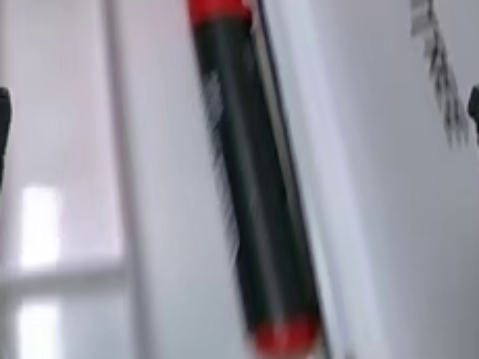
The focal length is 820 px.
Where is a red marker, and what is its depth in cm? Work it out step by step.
Location: (244, 134)
Edge pixels: (217, 152), (276, 141)
Apparent size = sqrt((276 - 217)^2 + (152 - 141)^2) = 60 px
Physical size ≈ 1.6 cm
Depth = focal length * physical size / apparent size = 820 * 1.6 / 60 = 21.9 cm
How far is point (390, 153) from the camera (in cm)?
19.1
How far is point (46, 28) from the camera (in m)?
0.239
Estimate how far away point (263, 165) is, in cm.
21.0
